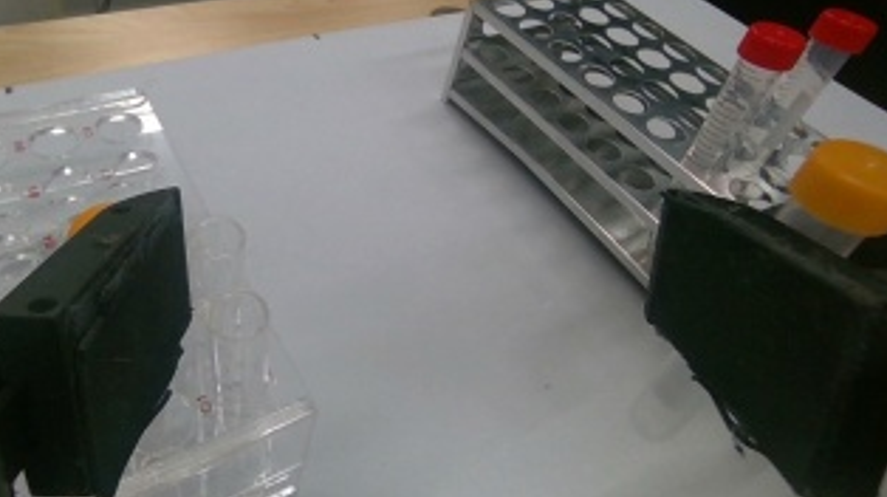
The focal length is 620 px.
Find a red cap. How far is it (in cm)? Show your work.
Pixel: (772, 40)
Opposite edges: (746, 35), (798, 56)
Apparent size = sqrt((798 - 746)**2 + (56 - 35)**2) = 56 px
Physical size ~ 2.0 cm
Distance from the camera = focal length * physical size / apparent size = 620 * 2.0 / 56 = 22.1 cm
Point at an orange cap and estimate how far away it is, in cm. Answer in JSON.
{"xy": [857, 187], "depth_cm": 12.5}
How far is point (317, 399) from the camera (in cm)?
24.8
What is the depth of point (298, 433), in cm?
17.4
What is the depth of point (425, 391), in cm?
25.8
